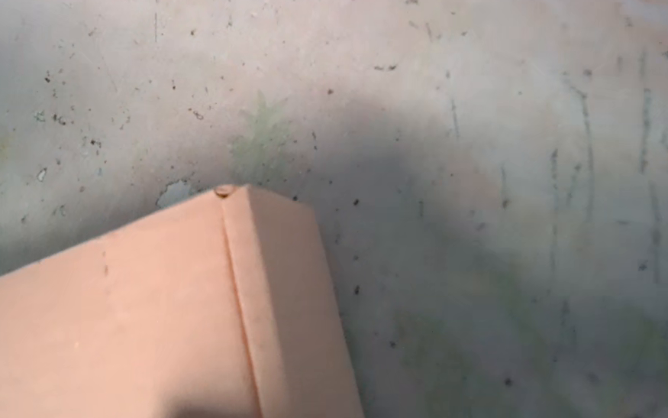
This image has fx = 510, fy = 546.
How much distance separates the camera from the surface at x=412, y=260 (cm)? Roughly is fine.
14 centimeters
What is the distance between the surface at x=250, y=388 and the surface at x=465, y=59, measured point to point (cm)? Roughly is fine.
9 centimeters
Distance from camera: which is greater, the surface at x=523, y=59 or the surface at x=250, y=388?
the surface at x=523, y=59
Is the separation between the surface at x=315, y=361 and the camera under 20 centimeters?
yes
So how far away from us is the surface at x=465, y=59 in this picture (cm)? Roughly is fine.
14 centimeters
